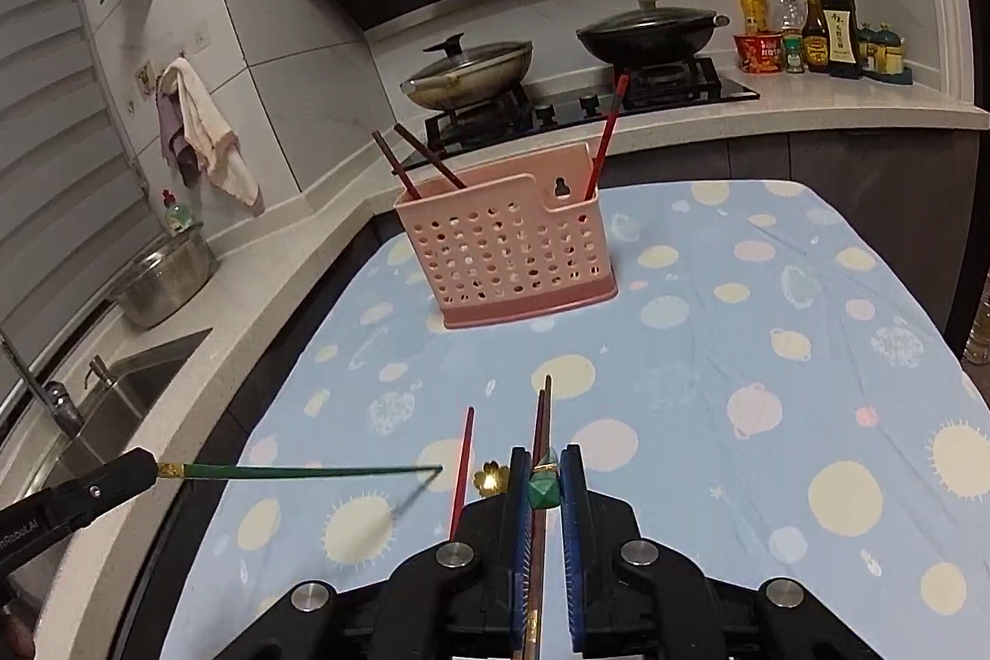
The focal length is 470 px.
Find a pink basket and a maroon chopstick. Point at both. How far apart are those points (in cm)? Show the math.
Pink basket: at (503, 247), depth: about 42.4 cm
Maroon chopstick: at (436, 162), depth: about 41.5 cm
Gap across the image: about 10.8 cm
Depth gap = 42.4 - 41.5 = 0.9 cm
Straight-line distance = sqrt(gap across the image^2 + depth gap^2) = sqrt(10.8^2 + 0.9^2) = 10.8 cm
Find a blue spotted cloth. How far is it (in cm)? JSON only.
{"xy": [780, 414], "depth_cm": 30.1}
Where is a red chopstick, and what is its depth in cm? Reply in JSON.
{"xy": [591, 189], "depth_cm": 42.1}
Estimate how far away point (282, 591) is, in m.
0.28
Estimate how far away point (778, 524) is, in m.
0.24
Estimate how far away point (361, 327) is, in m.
0.53
